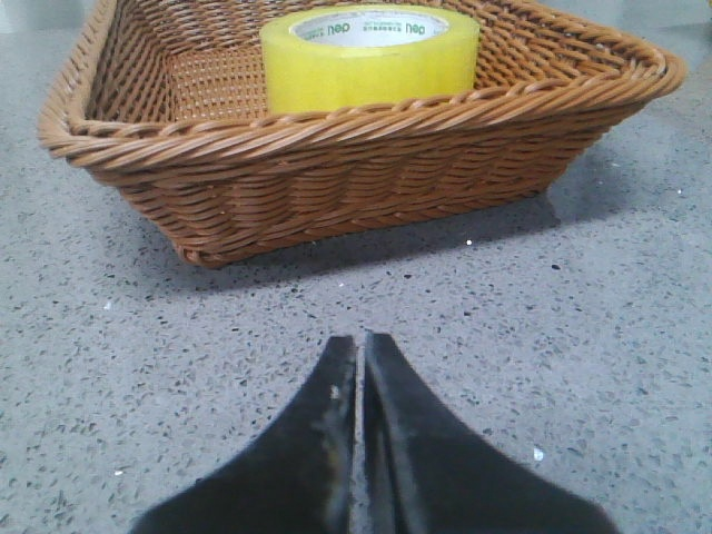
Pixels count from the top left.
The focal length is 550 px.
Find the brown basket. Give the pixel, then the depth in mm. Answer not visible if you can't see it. <335, 167>, 187 millimeters
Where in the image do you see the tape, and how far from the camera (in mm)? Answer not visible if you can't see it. <369, 57>, 234 millimeters
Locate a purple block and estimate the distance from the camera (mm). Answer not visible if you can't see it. not visible
